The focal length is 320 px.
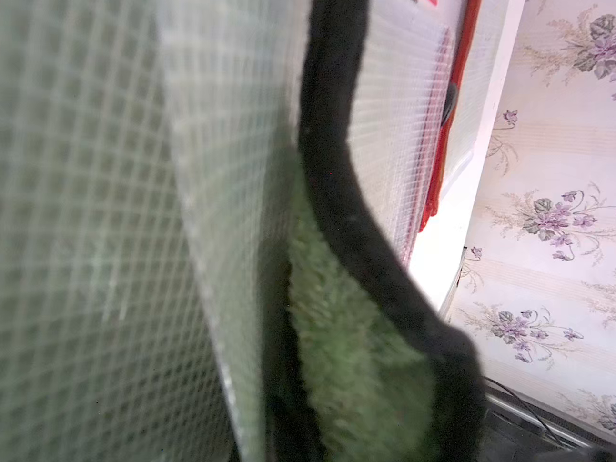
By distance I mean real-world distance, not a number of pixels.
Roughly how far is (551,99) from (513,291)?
0.33 m

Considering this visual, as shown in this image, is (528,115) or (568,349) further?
(568,349)

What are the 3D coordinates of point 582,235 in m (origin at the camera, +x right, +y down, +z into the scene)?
(0.439, 0.006, 0.583)

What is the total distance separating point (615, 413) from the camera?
2.180 feet

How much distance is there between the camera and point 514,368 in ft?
2.41

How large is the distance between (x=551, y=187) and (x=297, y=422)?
63.4 cm

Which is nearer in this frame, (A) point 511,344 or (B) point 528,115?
(B) point 528,115

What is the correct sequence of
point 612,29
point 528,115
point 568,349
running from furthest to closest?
point 568,349, point 528,115, point 612,29

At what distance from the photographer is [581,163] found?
548mm

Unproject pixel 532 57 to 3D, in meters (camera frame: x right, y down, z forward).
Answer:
(0.331, -0.244, 0.528)

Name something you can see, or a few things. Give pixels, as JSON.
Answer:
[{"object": "black-edged green fluffy cloth", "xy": [358, 369]}]

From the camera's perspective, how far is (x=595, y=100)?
1.686ft

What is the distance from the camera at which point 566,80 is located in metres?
0.52

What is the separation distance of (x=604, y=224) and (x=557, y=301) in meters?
0.15

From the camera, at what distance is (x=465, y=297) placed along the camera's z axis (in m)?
0.73

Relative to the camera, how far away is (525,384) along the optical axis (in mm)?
737

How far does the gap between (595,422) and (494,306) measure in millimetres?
264

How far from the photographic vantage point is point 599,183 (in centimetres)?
54.7
